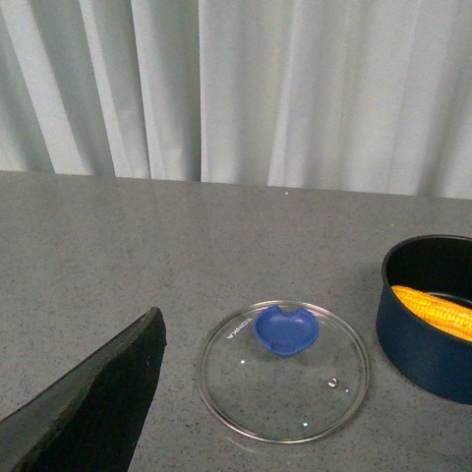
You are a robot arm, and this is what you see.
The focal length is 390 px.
width of the lid? Give it in millimeters. Return JSON.
Answer:
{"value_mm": 165}
